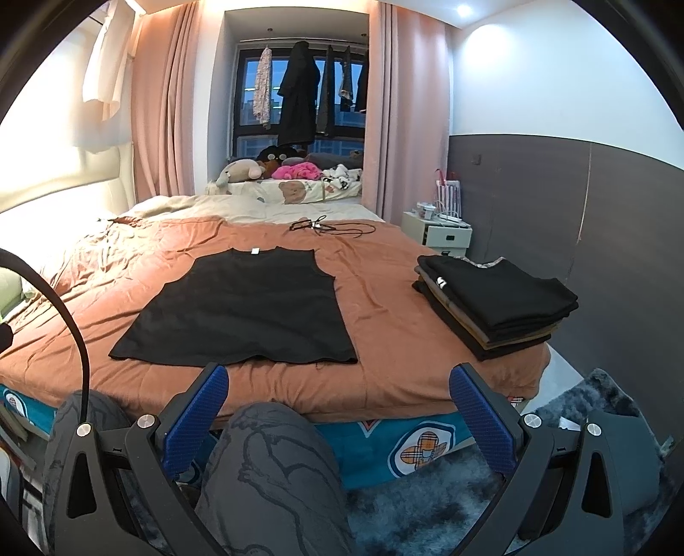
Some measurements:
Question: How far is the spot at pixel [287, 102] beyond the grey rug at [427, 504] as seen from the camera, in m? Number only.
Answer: 1.28

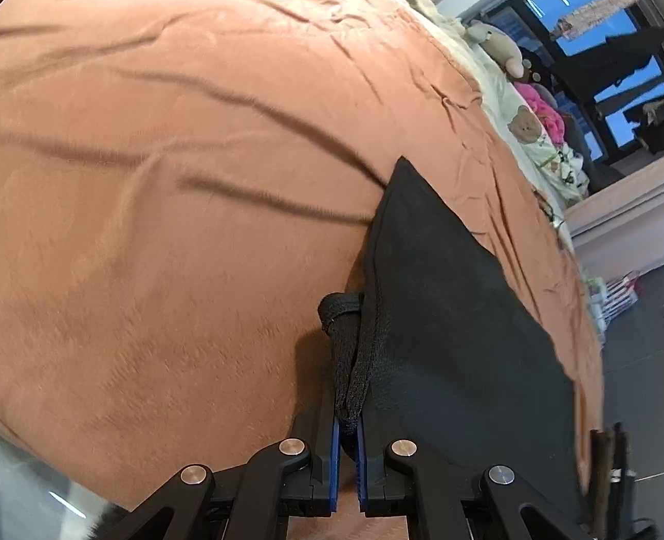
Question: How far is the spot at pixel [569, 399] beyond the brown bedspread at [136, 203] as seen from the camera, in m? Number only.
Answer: 0.26

